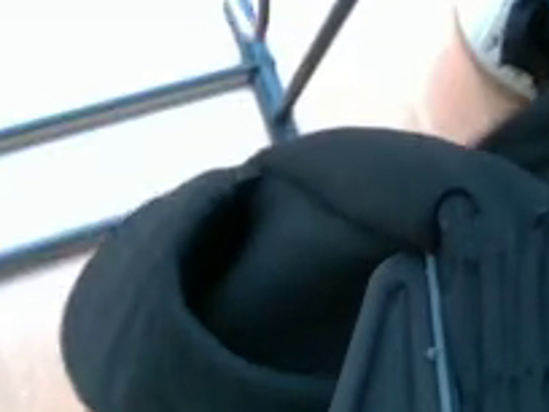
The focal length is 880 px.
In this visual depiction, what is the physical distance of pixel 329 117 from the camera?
1345 mm

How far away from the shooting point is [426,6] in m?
1.419

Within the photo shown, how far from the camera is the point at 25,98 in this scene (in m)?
1.258

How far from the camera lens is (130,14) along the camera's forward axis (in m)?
1.313

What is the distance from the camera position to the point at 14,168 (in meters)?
1.236

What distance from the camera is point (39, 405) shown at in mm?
1178

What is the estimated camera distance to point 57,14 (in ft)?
4.244

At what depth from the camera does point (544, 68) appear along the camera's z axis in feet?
3.823

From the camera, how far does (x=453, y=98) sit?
139.3 centimetres
